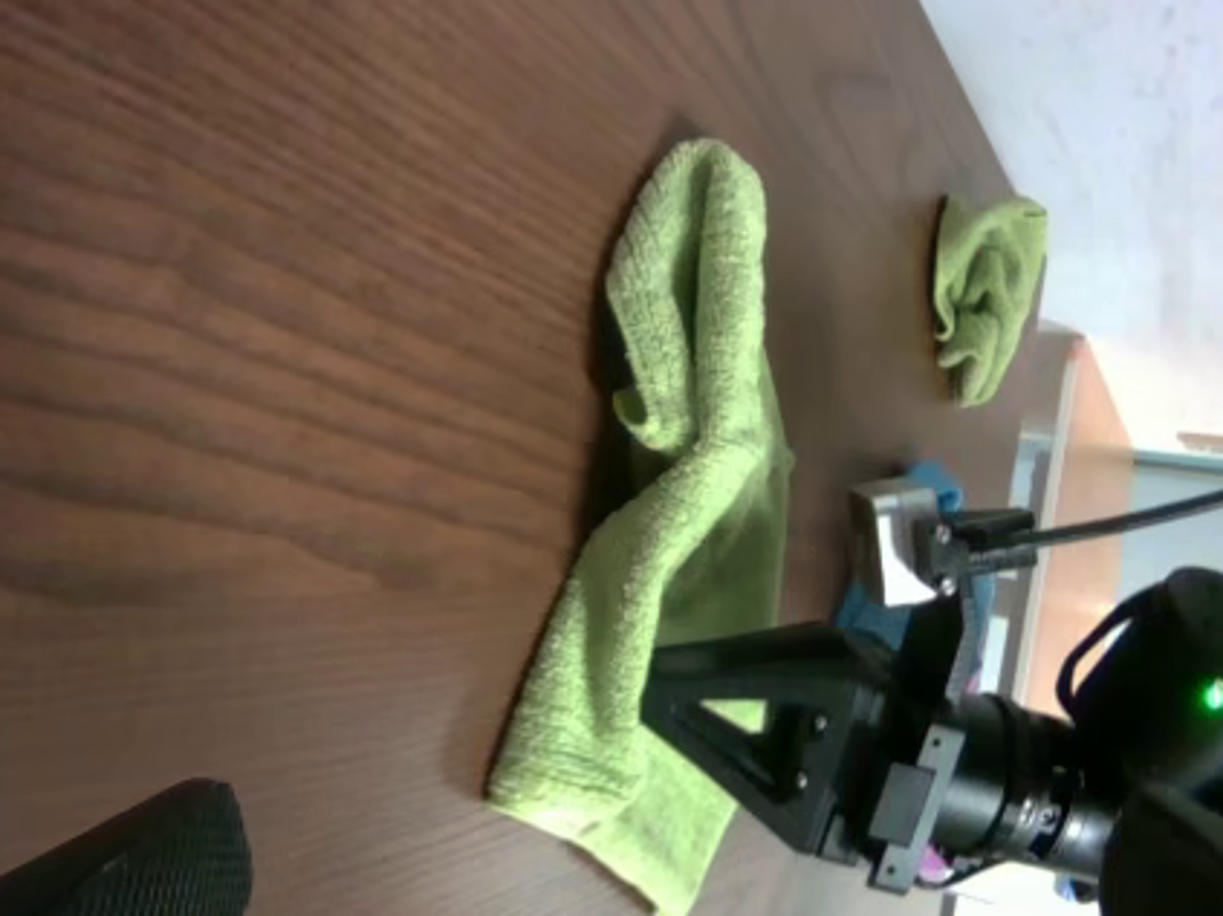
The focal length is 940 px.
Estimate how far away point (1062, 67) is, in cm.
64.2
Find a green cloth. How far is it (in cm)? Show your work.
Pixel: (680, 264)
Endpoints: (597, 856), (755, 175)
Apparent size = √((755 - 597)² + (856 - 175)²) = 699 px
Real size ≈ 26.4 cm
Depth = focal length × real size / apparent size = 940 × 26.4 / 699 = 35.5 cm
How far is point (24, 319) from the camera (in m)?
0.171
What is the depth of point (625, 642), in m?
0.319
